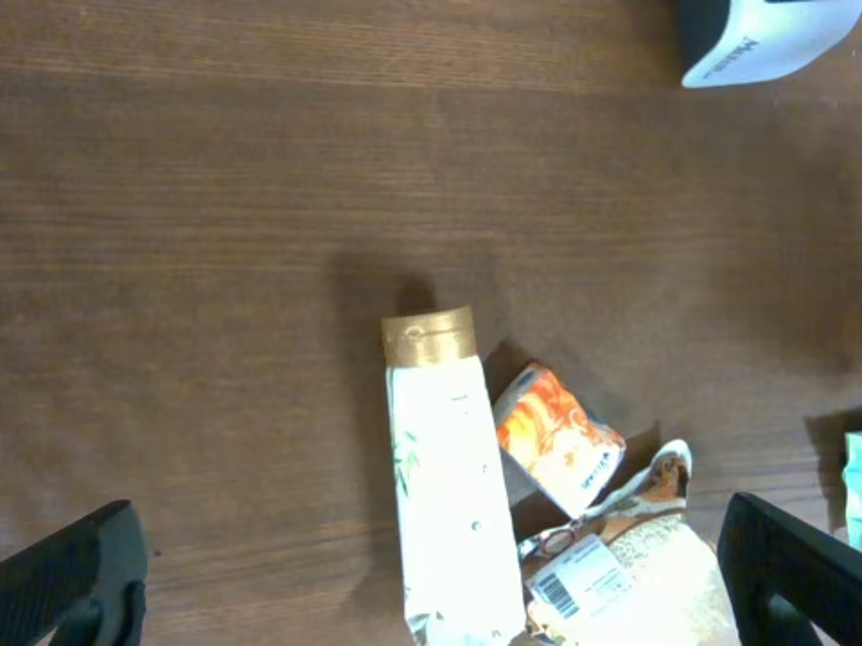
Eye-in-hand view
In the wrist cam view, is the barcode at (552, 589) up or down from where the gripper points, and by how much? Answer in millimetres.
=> 200 down
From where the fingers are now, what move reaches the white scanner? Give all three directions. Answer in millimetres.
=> 174 right, 72 up, 284 forward
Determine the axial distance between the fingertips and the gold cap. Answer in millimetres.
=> 184
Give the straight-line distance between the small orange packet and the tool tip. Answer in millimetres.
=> 244
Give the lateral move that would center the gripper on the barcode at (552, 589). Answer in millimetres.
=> 64 right
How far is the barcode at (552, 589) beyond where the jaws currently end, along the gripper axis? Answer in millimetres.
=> 152
